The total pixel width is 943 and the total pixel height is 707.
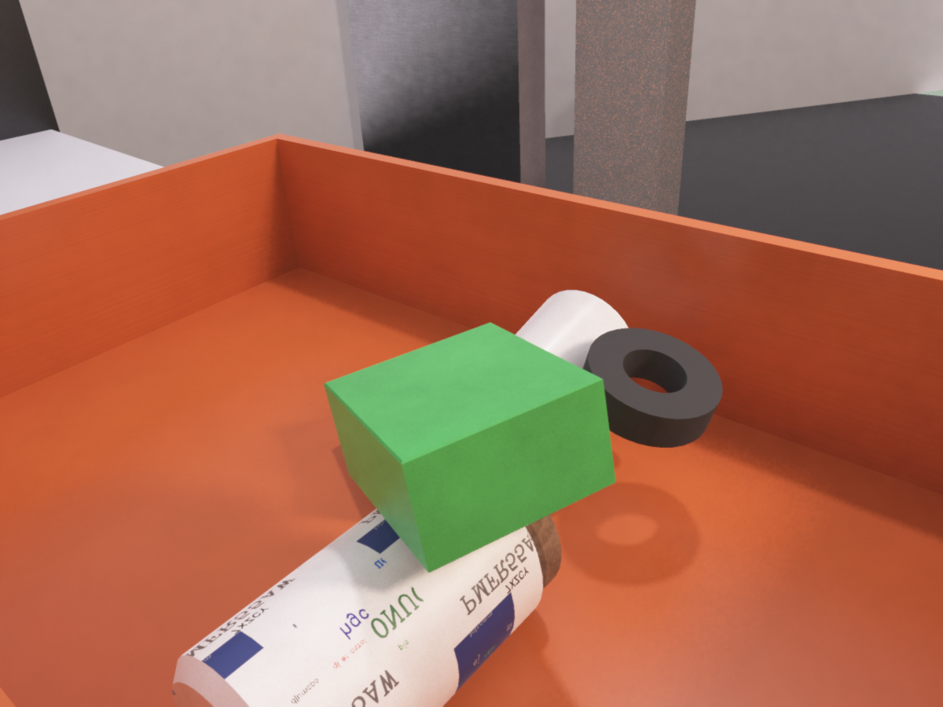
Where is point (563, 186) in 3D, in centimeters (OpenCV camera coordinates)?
(35.9, -65.5, 308.3)

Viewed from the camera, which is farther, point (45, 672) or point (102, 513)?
point (102, 513)

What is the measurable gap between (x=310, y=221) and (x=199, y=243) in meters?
0.095

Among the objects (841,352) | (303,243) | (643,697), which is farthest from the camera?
(303,243)

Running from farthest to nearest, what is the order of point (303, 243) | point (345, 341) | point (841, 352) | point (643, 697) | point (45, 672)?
1. point (303, 243)
2. point (345, 341)
3. point (841, 352)
4. point (45, 672)
5. point (643, 697)

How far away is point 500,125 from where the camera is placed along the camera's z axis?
2.701 metres

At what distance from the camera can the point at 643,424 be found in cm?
36.0

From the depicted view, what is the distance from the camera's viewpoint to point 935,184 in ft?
9.496

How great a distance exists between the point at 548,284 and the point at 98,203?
0.323 meters

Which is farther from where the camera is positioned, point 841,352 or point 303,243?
point 303,243

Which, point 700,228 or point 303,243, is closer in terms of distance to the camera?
point 700,228

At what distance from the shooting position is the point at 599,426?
290 mm

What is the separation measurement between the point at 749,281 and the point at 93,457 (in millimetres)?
399

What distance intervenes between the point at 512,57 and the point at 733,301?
2301mm

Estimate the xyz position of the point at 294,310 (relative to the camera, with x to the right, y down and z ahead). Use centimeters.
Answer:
(-14.4, -3.5, 63.9)

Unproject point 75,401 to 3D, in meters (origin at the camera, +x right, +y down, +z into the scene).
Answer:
(-0.270, 0.033, 0.535)

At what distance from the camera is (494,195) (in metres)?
0.527

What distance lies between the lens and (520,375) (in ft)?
0.978

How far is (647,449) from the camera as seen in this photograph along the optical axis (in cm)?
45.8

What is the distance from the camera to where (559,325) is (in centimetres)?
41.5

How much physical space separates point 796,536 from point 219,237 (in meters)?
0.482

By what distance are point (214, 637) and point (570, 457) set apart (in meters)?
0.138

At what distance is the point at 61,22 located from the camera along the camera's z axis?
2.993 m
